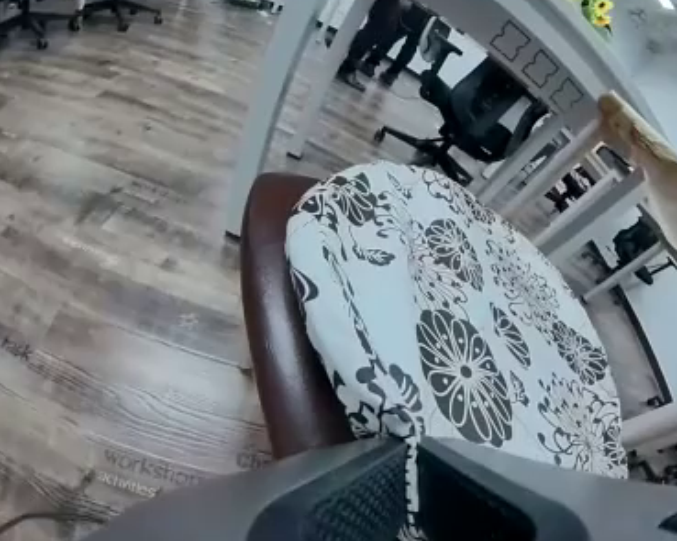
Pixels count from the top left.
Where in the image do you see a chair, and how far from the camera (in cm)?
(272, 343), 16.0 centimeters

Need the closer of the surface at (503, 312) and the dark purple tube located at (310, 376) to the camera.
Can't see any dark purple tube.

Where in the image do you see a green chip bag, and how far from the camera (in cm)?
No green chip bag in this image.

